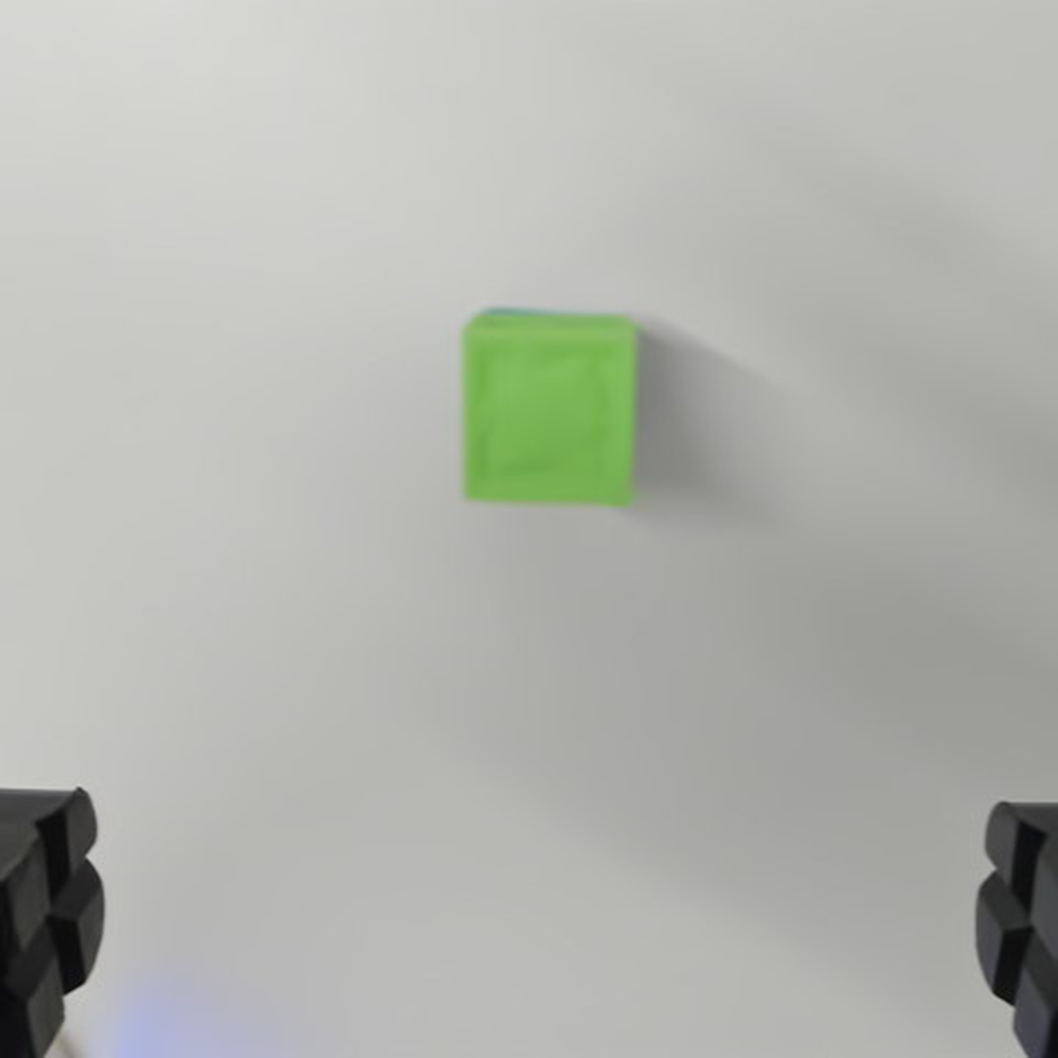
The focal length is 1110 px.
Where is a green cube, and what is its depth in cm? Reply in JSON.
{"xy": [549, 380], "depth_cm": 34.7}
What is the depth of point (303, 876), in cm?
50.6
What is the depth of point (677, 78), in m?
0.41
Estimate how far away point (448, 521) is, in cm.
46.1
